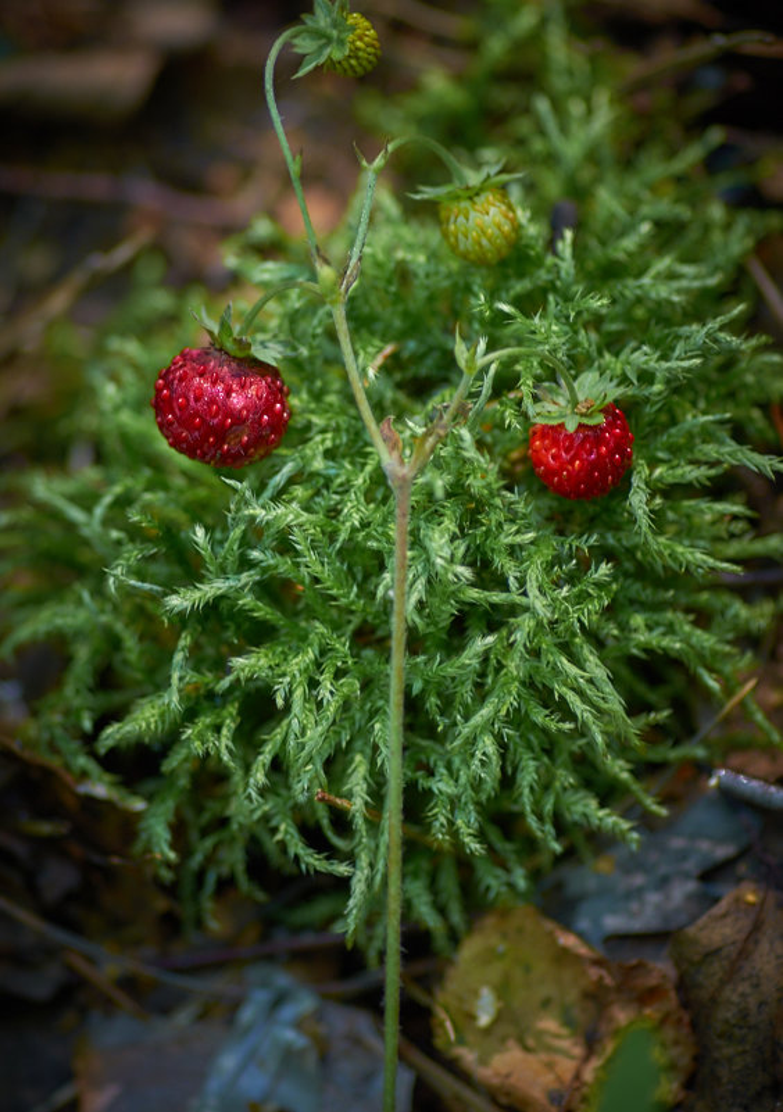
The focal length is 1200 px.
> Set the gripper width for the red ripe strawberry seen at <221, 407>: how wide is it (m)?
0.013m
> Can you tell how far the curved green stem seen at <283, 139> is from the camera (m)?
0.107m
